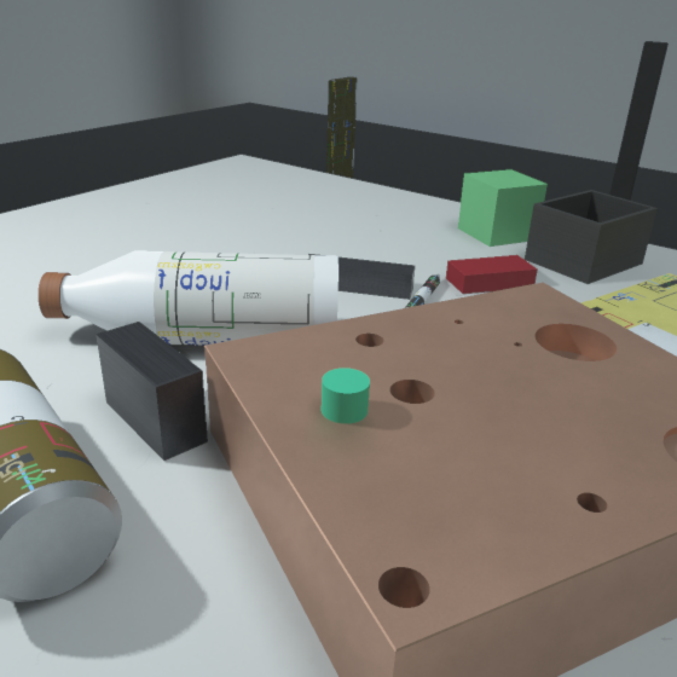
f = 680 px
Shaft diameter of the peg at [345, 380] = 2.0 centimeters
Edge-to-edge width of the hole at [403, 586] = 1.6 centimeters
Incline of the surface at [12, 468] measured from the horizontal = 11 degrees
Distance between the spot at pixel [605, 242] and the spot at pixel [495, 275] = 9.9 centimeters
